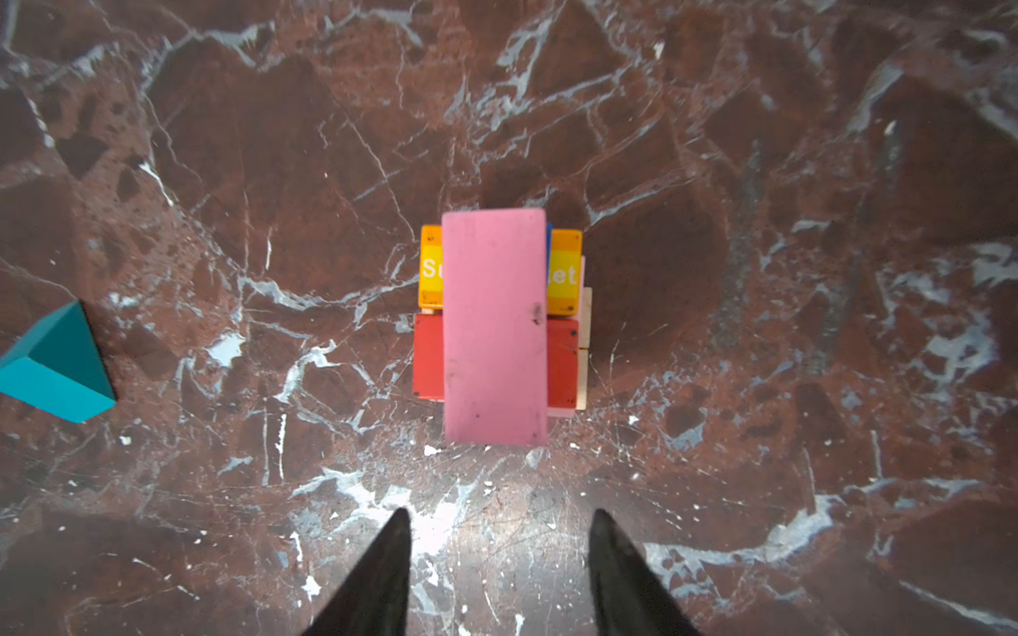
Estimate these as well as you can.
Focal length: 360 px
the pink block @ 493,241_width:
2.8 cm.
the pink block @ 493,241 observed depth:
9.9 cm.
